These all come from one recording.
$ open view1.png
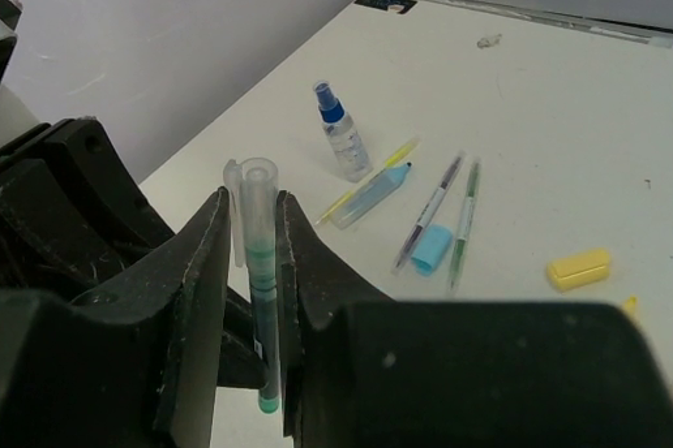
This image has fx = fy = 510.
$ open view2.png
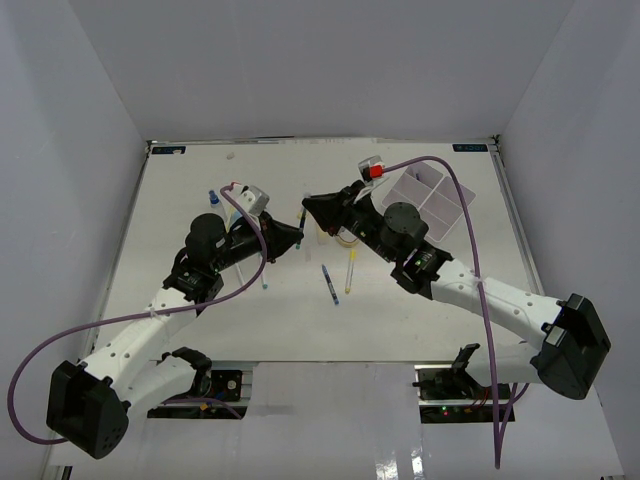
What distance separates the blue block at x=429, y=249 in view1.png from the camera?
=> 45.0 centimetres
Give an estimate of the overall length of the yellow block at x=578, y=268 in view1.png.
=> 4.5 centimetres
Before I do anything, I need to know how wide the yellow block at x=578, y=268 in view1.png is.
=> 2.6 centimetres
